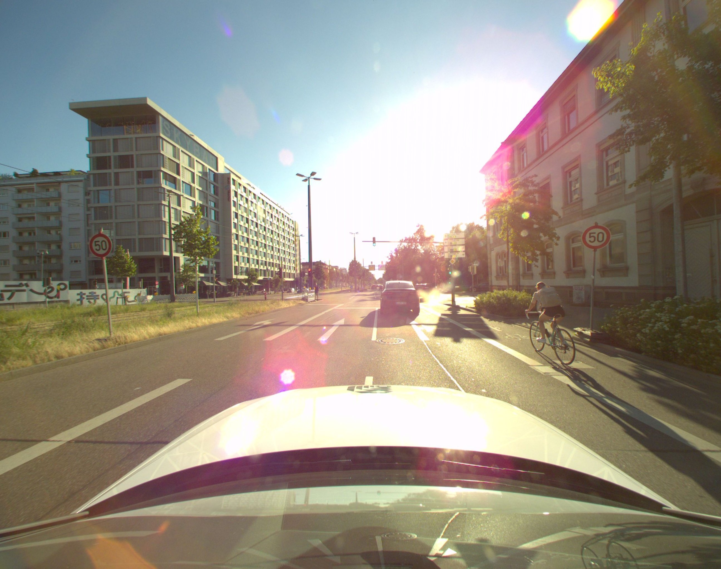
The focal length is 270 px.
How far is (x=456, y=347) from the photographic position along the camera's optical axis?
653cm

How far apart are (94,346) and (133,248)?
57.2 metres

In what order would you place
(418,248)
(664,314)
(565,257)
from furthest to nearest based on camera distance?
(418,248)
(565,257)
(664,314)

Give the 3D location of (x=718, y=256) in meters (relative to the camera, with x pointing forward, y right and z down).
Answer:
(8.75, 11.45, -0.84)

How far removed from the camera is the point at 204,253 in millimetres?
13956

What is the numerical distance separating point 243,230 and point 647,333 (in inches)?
3255

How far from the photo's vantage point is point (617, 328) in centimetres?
615

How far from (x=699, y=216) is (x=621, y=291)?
3.71 meters

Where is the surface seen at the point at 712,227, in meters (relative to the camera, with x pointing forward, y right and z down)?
(8.87, 11.42, -1.79)

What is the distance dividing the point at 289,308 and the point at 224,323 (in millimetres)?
7571

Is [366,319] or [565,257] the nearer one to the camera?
[366,319]

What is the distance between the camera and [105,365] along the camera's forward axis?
5263 mm

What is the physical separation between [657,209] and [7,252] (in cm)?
9829

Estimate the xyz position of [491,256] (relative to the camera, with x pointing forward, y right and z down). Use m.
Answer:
(25.24, 11.80, -2.41)

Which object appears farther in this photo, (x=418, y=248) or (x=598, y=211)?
(x=418, y=248)

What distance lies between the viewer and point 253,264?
79874mm

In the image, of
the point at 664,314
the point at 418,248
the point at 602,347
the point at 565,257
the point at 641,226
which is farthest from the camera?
the point at 418,248

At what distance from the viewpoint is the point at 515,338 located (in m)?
7.42

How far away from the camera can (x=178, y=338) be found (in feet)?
26.2

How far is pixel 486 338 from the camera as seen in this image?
7.50 m

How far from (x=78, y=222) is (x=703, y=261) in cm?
8513

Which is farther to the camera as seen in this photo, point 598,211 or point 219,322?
point 598,211

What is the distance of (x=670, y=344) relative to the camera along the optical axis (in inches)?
187
